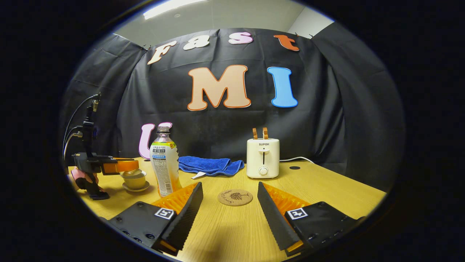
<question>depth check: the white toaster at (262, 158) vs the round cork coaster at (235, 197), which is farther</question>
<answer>The white toaster is the farther one.</answer>
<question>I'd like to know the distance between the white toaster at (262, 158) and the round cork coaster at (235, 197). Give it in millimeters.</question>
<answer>Straight line: 218mm.</answer>
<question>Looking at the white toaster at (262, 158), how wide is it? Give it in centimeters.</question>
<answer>Roughly 14cm.</answer>
